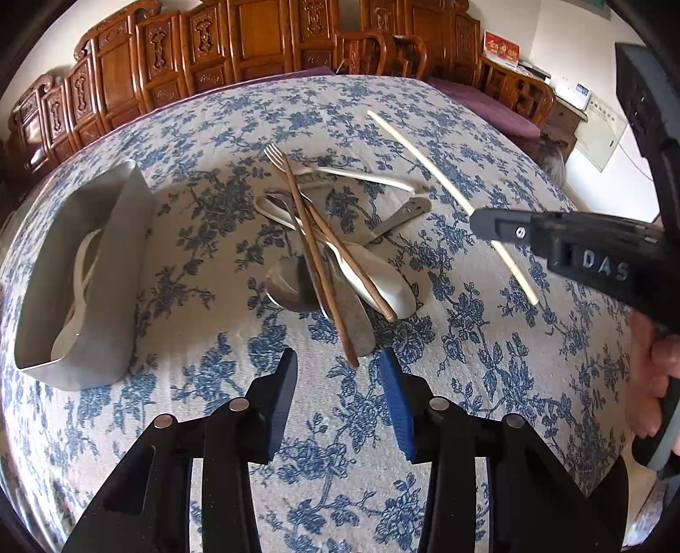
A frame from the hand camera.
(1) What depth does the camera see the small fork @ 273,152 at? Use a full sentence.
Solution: In camera coordinates, the small fork @ 273,152 has a depth of 25.3 cm.
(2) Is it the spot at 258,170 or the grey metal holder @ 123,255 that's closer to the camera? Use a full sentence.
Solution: Of the spot at 258,170 and the grey metal holder @ 123,255, the shallower in depth is the grey metal holder @ 123,255.
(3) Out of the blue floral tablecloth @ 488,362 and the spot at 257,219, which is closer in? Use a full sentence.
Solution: Comparing the blue floral tablecloth @ 488,362 with the spot at 257,219, the nearer to the camera is the blue floral tablecloth @ 488,362.
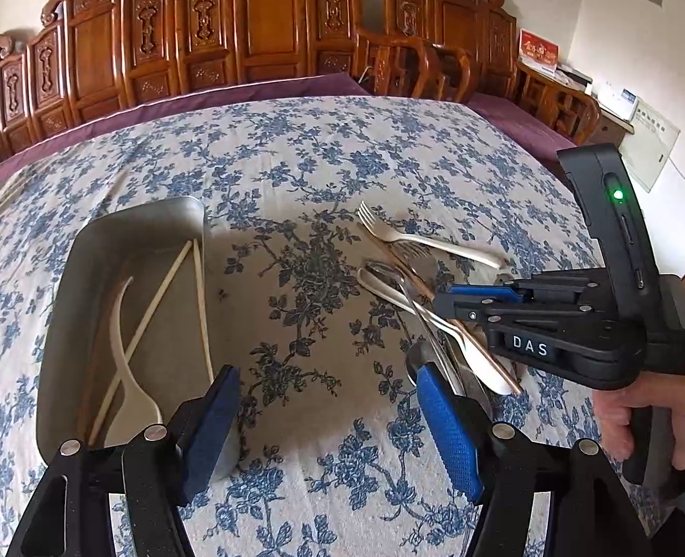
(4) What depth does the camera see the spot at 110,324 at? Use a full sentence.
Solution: In camera coordinates, the spot at 110,324 has a depth of 20.4 cm.
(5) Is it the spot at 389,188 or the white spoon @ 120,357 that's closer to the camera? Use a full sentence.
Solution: Of the spot at 389,188 and the white spoon @ 120,357, the shallower in depth is the white spoon @ 120,357.
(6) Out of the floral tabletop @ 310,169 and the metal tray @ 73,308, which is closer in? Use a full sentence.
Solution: Comparing the floral tabletop @ 310,169 with the metal tray @ 73,308, the nearer to the camera is the metal tray.
